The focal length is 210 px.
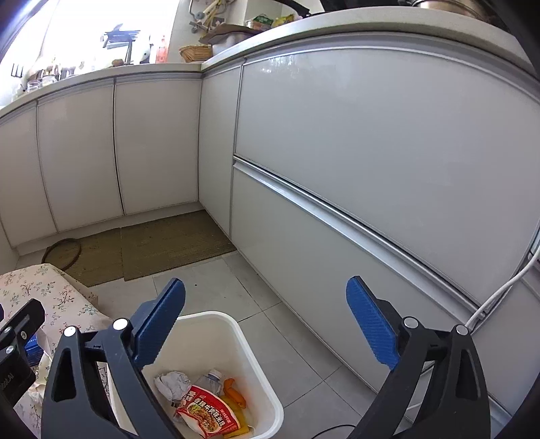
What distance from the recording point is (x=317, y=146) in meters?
0.35

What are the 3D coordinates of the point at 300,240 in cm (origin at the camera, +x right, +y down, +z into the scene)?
(7.6, 3.7, 44.7)

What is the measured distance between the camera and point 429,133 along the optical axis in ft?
0.61

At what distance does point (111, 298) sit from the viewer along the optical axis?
1.777 ft

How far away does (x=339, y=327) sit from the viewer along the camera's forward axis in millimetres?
391

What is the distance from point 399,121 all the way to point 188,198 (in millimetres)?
976

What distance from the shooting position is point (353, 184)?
1.020 ft

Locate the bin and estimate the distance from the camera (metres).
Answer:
[233,325], 0.295 metres

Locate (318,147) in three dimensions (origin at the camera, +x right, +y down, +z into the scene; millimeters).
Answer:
(96, -138, 354)

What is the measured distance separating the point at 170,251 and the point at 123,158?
46.2 cm

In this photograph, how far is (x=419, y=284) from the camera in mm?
235

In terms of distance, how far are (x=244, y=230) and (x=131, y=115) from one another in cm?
68.1

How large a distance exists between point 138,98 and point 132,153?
24.7 centimetres

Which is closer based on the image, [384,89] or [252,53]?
[384,89]

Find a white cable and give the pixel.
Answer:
[510,282]

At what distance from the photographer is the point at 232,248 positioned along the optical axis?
2.874 ft

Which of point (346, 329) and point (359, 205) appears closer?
point (359, 205)

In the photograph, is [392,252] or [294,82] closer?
[392,252]

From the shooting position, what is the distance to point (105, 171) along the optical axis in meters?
0.69

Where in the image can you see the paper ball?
(171, 383)
